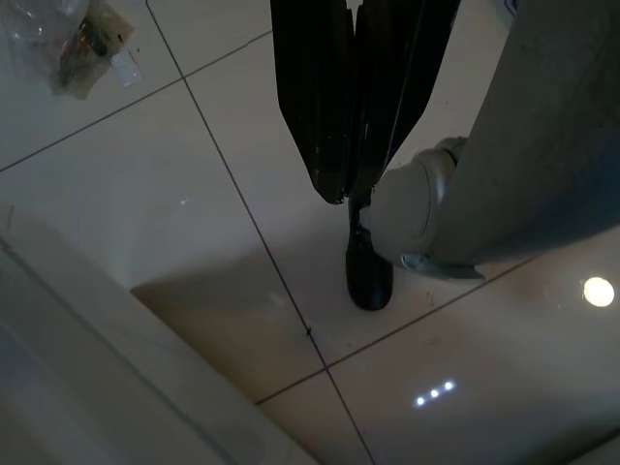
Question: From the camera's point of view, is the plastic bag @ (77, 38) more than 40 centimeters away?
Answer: yes

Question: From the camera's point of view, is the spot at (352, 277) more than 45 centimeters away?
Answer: yes

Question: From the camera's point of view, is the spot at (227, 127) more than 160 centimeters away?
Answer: no

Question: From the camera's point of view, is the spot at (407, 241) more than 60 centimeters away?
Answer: no

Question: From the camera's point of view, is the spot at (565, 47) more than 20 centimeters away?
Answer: no

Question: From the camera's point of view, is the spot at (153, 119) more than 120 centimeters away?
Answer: no

